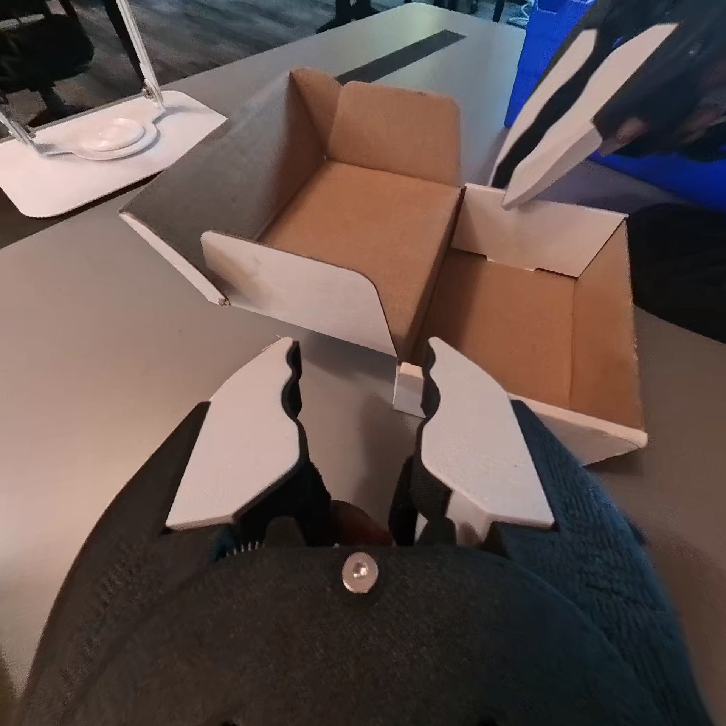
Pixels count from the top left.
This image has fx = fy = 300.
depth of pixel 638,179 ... 30.6 cm
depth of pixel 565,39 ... 19.1 cm
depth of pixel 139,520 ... 6.1 cm
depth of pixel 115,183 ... 29.2 cm
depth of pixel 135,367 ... 20.1 cm
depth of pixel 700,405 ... 18.9 cm
